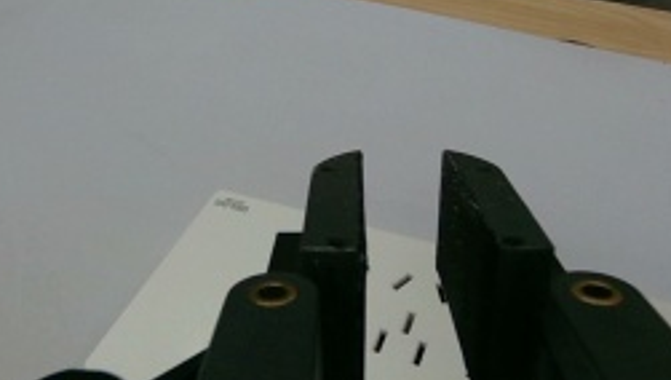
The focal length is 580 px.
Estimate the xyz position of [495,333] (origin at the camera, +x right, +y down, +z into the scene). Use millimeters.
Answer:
(22, 20, 81)

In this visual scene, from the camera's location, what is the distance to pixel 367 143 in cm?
28.3

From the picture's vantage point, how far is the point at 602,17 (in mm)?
378

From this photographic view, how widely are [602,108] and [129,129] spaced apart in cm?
24.4

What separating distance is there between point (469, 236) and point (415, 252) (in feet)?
0.378

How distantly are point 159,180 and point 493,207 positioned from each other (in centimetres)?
22.0

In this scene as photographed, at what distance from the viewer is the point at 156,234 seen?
9.99 inches

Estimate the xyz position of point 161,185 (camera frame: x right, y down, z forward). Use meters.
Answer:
(-0.081, -0.002, 0.275)

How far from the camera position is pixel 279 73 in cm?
33.3

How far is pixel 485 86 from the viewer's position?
30.6cm

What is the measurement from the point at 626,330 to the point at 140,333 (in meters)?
0.162

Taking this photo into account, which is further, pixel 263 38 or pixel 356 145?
pixel 263 38

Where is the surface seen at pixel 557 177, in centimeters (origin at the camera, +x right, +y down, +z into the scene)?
(9.8, -0.5, 25.5)

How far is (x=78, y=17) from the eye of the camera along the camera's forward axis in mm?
406

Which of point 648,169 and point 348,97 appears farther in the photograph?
point 348,97

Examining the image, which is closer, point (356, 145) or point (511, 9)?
point (356, 145)

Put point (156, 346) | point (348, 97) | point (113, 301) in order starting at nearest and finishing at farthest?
point (156, 346), point (113, 301), point (348, 97)

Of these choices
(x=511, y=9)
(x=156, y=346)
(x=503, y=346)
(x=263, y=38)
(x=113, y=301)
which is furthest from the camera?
(x=511, y=9)

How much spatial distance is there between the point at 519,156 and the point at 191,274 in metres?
0.155

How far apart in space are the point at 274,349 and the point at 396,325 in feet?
0.420

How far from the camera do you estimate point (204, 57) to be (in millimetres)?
353

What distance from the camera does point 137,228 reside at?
0.257 metres

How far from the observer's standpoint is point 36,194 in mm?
280
